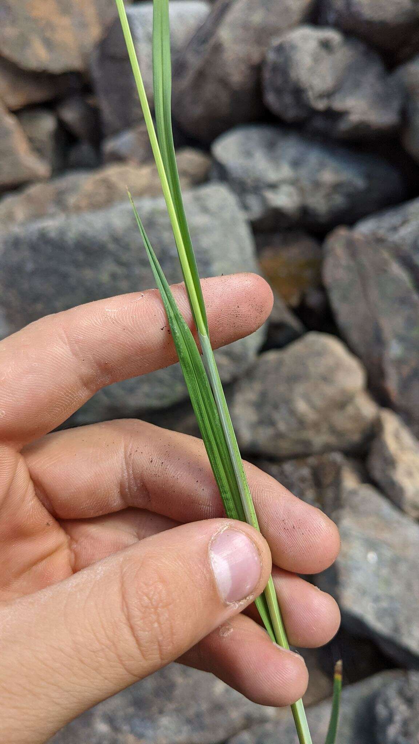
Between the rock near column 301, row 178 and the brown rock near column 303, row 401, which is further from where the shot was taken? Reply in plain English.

Given the brown rock near column 303, row 401 and the rock near column 301, row 178, the farther one from the lens is the rock.

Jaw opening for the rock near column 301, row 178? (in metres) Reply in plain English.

Width-wise, the rock near column 301, row 178 comes in at 0.077 metres.

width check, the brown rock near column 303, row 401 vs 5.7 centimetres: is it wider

Yes

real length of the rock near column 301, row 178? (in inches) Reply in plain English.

At full length, the rock near column 301, row 178 measures close to 6.5 inches.

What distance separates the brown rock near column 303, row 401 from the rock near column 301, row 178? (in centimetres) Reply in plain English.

The real-world distance between the brown rock near column 303, row 401 and the rock near column 301, row 178 is approximately 20.4 centimetres.

